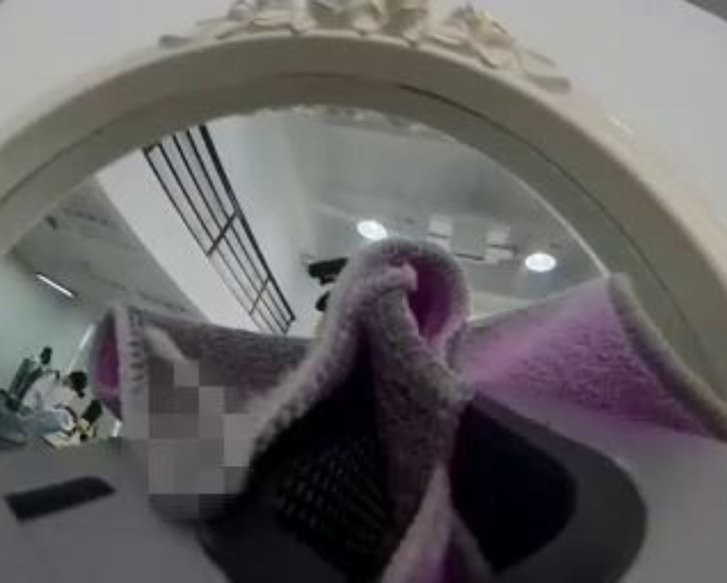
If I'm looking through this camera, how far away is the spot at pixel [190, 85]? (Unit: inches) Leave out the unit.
9.0

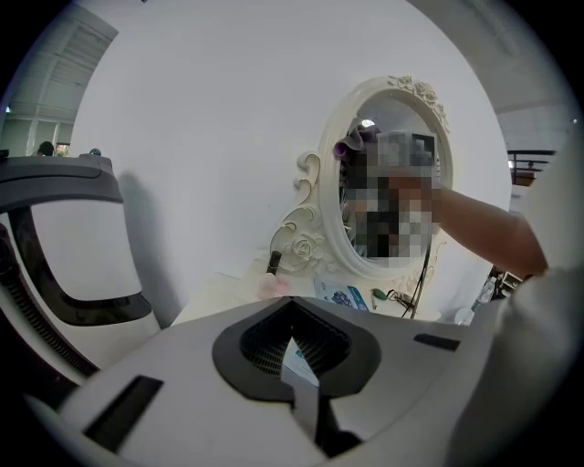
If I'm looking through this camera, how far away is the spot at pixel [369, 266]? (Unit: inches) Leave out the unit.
14.8

